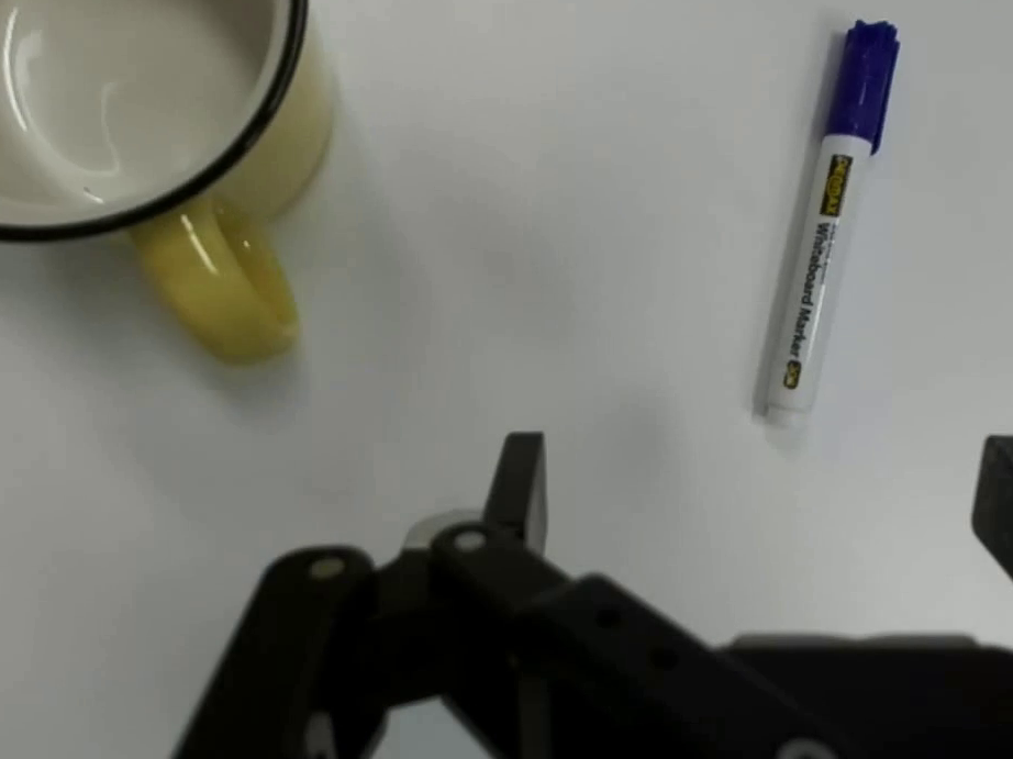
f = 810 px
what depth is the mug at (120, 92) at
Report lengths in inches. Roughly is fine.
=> About 8 inches from the camera.
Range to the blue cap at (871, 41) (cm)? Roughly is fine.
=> That's 25 centimeters.
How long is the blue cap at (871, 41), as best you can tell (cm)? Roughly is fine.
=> close to 3 centimeters
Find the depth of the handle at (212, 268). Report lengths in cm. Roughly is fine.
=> It's about 16 centimeters away.
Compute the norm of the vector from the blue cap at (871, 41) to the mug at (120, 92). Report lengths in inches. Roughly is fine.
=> About 8 inches.
